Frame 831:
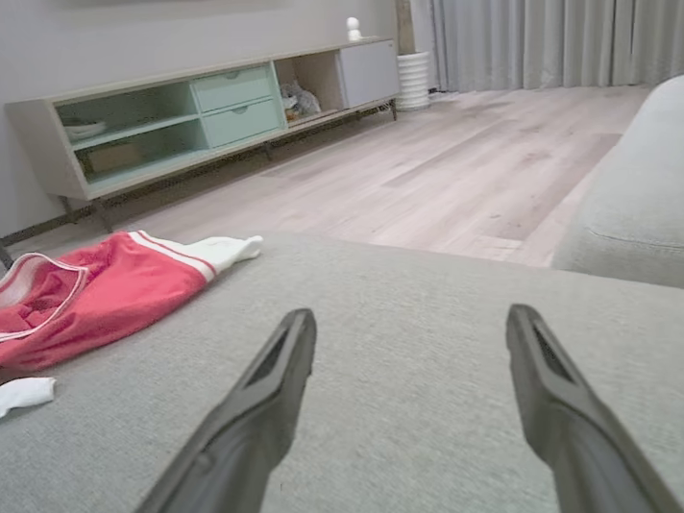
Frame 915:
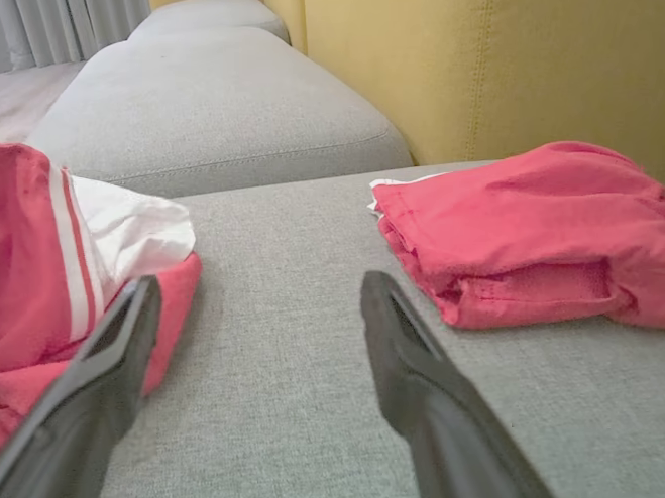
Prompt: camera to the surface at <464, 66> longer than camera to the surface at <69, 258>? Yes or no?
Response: Yes.

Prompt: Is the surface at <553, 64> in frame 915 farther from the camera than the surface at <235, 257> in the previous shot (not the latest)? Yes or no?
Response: Yes.

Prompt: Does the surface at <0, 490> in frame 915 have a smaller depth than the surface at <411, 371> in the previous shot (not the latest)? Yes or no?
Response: Yes.

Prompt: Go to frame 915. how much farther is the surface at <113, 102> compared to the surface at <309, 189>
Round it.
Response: 32 centimetres.

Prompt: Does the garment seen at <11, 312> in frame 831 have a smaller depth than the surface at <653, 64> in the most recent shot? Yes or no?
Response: Yes.

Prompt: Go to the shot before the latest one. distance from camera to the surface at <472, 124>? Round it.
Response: 267 centimetres.

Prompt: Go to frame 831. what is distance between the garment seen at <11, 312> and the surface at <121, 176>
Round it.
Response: 178 centimetres.

